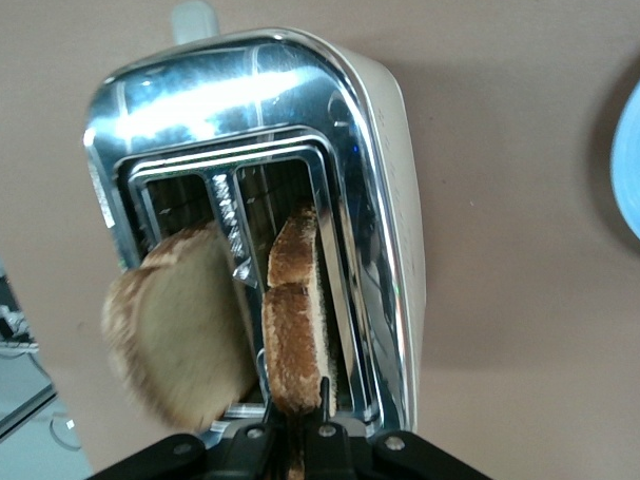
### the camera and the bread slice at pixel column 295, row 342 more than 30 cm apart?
No.

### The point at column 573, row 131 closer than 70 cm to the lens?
Yes.

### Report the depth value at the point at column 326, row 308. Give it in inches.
About 8.2 in.

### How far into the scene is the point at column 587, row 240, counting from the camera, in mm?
About 328 mm.

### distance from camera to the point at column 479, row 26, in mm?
About 298 mm.

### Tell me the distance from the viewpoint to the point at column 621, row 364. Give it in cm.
About 35.6 cm.

